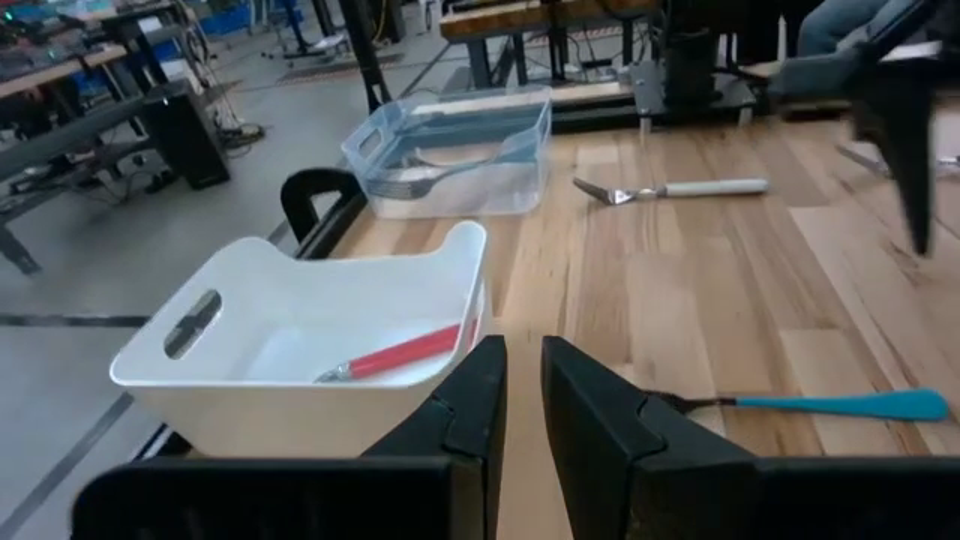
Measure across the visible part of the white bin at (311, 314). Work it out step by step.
Actual size ≈ 20.3 cm
Opposite edges: (112, 361), (484, 333)
Size in the image = sqrt((484 - 112)^2 + (361 - 333)^2) = 373 px
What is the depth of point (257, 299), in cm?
36.3
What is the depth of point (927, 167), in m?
0.220
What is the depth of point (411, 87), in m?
3.872
